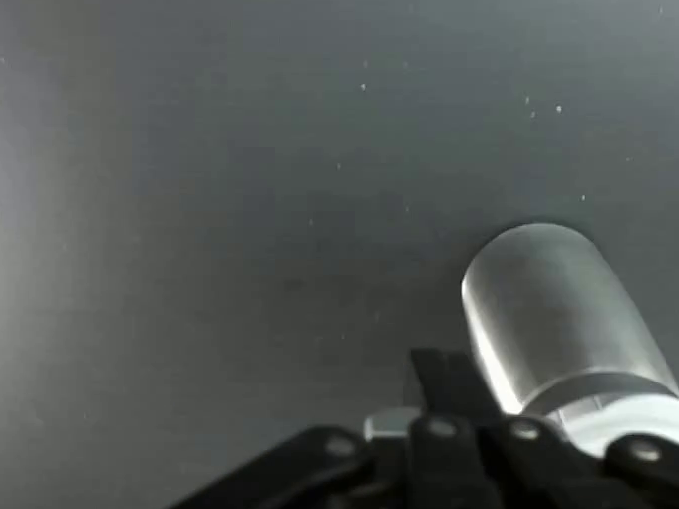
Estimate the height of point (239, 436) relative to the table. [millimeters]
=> Relative to the table, the height of point (239, 436) is 0 mm.
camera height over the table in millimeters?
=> The lens's height over the table is 483 mm.
